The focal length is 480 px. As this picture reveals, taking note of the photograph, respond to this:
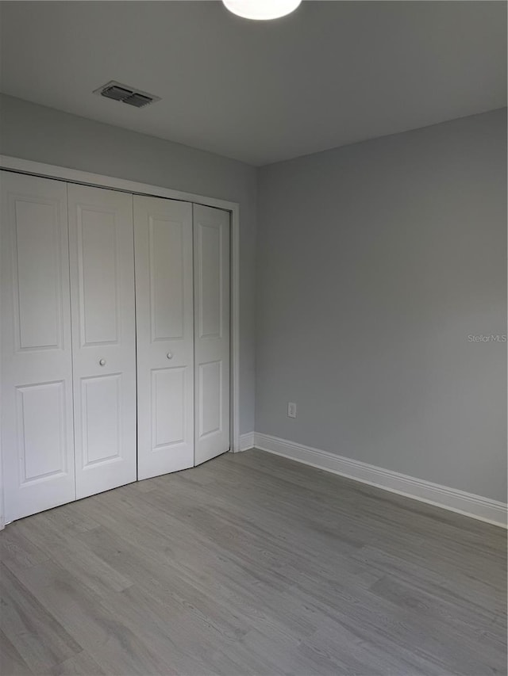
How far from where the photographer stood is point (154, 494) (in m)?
3.18

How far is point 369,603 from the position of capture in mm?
2102

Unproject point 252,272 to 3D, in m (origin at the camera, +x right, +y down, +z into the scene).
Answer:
(-0.02, -0.56, 4.07)

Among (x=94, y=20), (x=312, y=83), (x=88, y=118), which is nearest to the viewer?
(x=94, y=20)

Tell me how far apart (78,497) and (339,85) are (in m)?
2.83

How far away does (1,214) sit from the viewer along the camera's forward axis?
8.55ft

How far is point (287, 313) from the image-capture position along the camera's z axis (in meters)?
3.89

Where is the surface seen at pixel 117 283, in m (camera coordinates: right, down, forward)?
(-0.90, -0.36, 3.16)

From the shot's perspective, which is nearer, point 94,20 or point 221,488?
point 94,20

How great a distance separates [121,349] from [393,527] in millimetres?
2019

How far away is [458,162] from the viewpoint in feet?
9.41

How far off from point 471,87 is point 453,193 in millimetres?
624

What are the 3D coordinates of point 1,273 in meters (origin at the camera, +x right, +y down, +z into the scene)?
(-1.37, -0.35, 2.62)

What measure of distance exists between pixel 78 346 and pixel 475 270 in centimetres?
244

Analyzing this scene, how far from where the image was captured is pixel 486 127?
274 centimetres

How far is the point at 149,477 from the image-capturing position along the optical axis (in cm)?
346

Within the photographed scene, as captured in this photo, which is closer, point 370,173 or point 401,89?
point 401,89

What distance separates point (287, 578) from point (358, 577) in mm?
338

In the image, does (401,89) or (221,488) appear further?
(221,488)

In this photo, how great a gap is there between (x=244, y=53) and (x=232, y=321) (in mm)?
2155

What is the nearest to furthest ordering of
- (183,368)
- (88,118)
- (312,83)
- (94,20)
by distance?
(94,20) < (312,83) < (88,118) < (183,368)

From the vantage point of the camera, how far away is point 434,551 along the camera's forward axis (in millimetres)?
2518

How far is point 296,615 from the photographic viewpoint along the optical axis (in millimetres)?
2021
